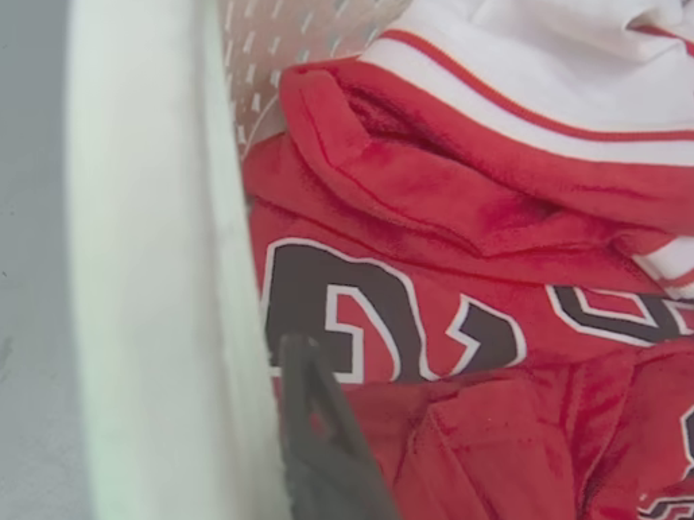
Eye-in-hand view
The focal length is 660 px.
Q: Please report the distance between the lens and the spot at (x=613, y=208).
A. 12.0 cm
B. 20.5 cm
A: B
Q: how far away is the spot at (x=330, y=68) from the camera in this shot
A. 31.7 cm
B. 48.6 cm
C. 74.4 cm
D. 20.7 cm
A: D
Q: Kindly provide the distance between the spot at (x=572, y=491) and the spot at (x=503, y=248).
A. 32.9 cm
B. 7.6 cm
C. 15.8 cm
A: B
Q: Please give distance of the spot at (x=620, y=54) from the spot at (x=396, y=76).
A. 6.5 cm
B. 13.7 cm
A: A
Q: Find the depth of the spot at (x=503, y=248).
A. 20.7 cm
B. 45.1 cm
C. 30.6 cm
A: A
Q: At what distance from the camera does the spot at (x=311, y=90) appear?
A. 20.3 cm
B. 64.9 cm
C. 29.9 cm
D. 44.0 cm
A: A
